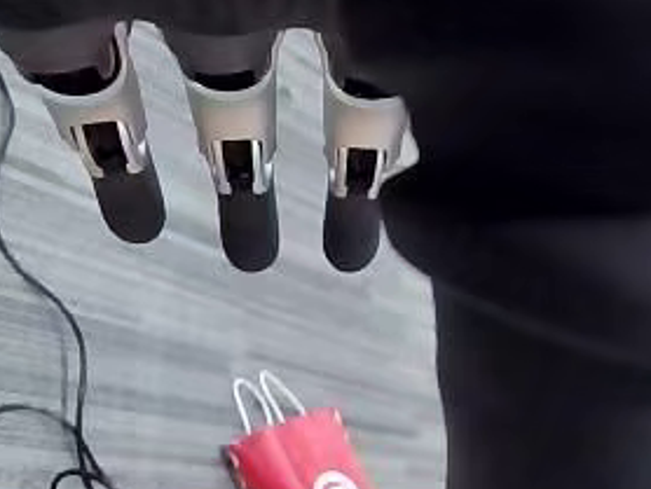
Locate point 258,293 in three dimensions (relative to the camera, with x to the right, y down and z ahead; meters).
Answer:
(-0.088, 0.068, 0.944)

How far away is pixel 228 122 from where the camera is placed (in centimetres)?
15.5

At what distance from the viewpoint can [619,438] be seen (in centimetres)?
5.7

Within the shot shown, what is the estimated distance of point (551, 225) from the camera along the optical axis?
0.176ft

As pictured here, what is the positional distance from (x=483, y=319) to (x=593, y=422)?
0.013 metres

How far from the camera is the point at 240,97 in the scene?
148 mm

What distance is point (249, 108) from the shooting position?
0.154 meters

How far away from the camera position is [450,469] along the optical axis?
0.241ft

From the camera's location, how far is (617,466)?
5.7cm

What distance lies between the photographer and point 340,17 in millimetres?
68

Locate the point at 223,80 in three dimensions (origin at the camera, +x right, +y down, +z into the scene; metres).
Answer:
(-0.018, -0.029, 0.139)

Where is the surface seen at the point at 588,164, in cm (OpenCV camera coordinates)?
(1.9, -0.6, 5.1)

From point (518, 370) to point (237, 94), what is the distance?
0.102 m

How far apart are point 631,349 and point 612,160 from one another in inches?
0.58

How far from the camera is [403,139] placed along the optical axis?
156 millimetres
